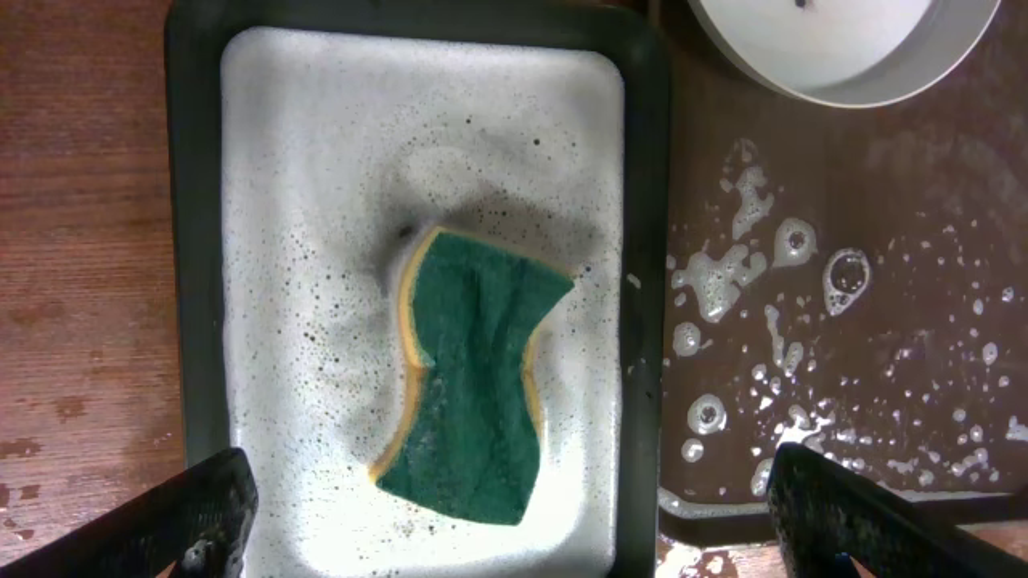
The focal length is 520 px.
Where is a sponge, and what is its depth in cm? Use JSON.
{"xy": [479, 294], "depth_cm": 21.8}
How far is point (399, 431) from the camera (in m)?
0.220
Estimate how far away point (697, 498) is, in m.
0.273
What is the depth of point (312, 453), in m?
0.233
